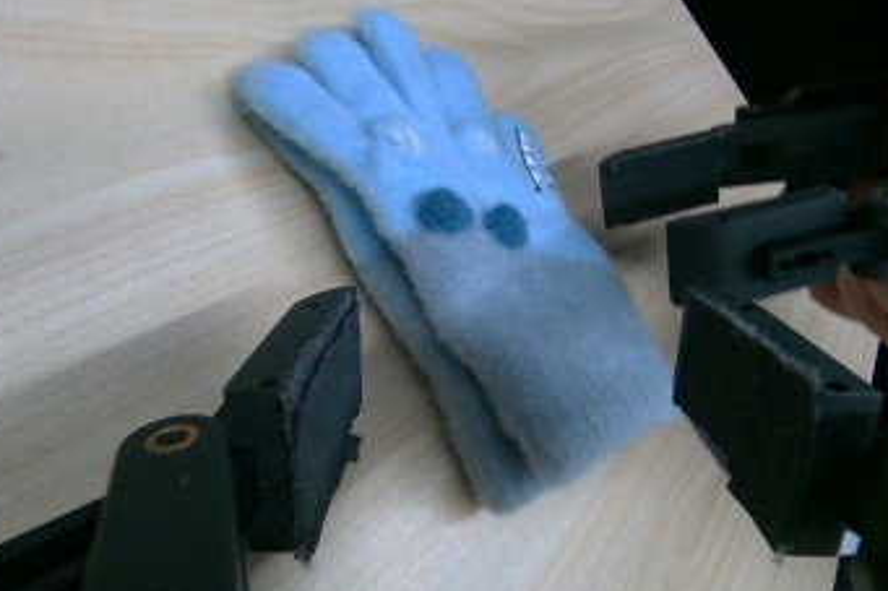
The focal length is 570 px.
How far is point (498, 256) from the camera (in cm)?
13.7
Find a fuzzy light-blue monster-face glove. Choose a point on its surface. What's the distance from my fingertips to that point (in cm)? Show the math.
Where the fingertips would meet: at (519, 329), depth: about 11.4 cm
Fuzzy light-blue monster-face glove: at (467, 240), depth: about 13.2 cm
Ahead = object depth - fingertip depth = 13.2 - 11.4 = 1.8 cm
Right of the fingertips: about -1.1 cm
Down from the fingertips: about -1.9 cm
Distance = sqrt(ahead^2 + right^2 + down^2) = sqrt(1.8^2 + (-1.1)^2 + (-1.9)^2) = 2.8 cm
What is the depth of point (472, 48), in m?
0.205
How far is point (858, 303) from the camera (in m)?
0.189
